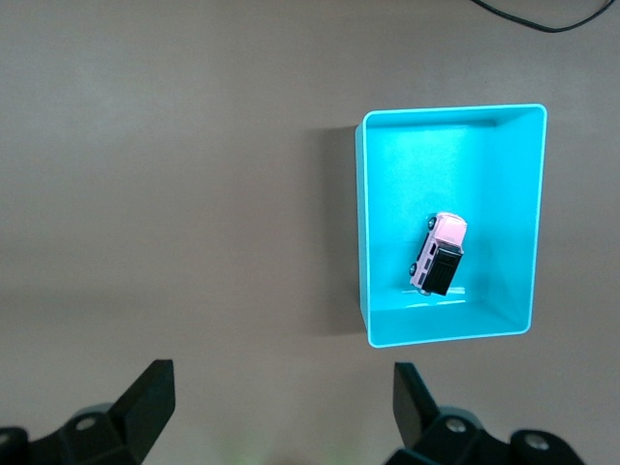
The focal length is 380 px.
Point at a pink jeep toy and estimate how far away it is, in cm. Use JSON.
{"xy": [433, 270], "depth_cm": 56.6}
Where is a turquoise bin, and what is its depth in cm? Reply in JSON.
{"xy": [468, 162], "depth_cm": 58.9}
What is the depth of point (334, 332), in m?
0.626
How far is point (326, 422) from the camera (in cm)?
66.0
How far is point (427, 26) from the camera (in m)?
0.542
